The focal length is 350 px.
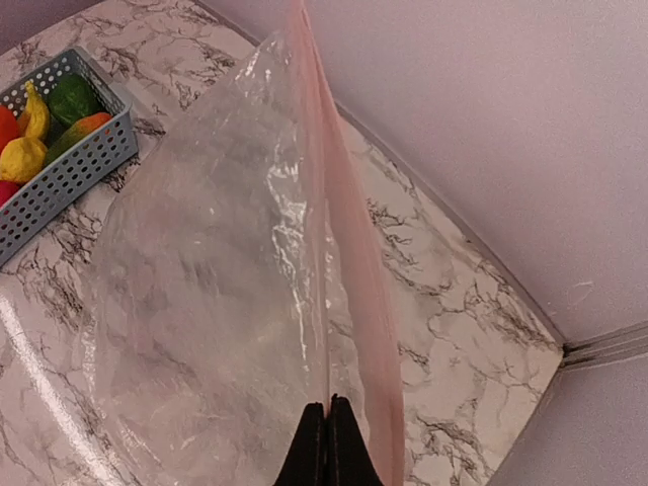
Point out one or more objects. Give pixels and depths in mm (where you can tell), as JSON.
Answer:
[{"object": "zipper", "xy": [343, 233]}, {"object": "bag", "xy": [223, 284], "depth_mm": 359}]

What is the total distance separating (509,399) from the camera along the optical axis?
36.7cm

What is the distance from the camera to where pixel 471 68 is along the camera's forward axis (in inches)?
13.31

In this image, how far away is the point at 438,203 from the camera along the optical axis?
1.532ft

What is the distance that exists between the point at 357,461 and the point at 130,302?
339 mm

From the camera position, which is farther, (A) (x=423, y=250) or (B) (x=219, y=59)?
(B) (x=219, y=59)

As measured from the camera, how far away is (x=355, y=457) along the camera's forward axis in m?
0.07

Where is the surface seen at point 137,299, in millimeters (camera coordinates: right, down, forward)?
(-190, 63, 335)

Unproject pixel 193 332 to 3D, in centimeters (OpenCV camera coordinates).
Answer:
(-12.4, 9.4, 33.3)

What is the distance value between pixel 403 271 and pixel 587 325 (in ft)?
0.98

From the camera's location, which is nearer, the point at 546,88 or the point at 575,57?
the point at 575,57

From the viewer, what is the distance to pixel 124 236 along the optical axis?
0.36m

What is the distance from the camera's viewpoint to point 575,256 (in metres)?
0.36

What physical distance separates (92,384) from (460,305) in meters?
0.44

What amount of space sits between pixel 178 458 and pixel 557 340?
520mm

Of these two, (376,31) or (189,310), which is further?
(376,31)

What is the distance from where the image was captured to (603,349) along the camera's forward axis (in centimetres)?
36.1

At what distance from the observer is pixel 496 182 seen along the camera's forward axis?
0.40m
